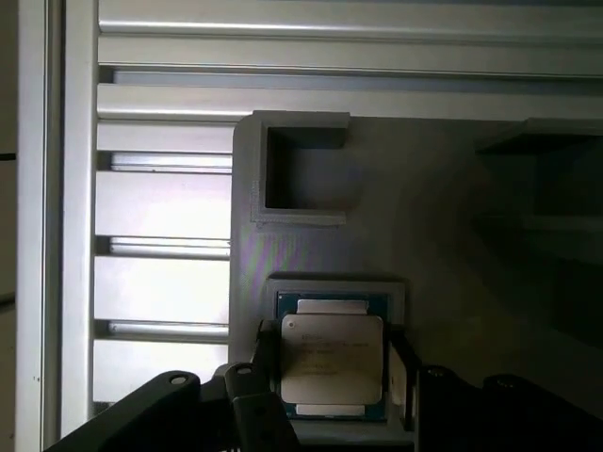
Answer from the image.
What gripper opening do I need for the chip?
0.042 meters.

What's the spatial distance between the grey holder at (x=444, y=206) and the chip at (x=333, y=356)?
0.081 meters.

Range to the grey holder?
0.164 meters.

